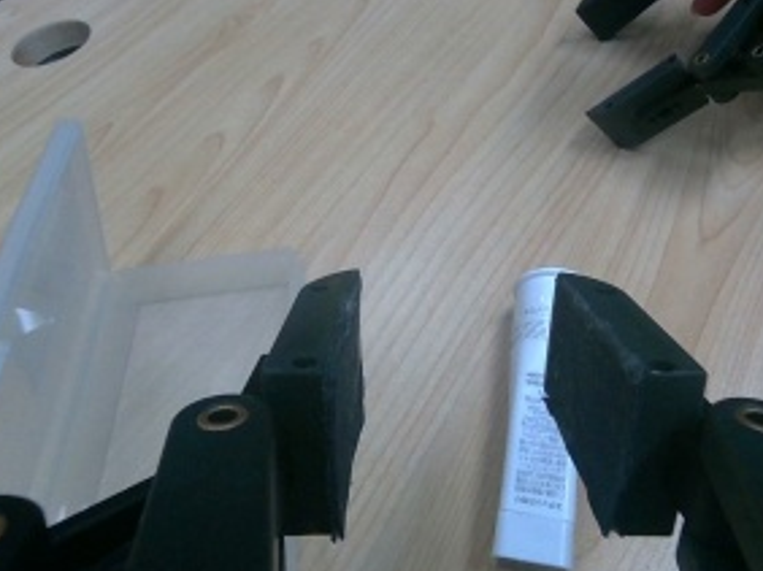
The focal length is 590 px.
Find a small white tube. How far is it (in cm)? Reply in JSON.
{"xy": [539, 480], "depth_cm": 15.5}
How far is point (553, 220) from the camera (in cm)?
22.9
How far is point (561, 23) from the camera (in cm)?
30.5
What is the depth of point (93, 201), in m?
0.183
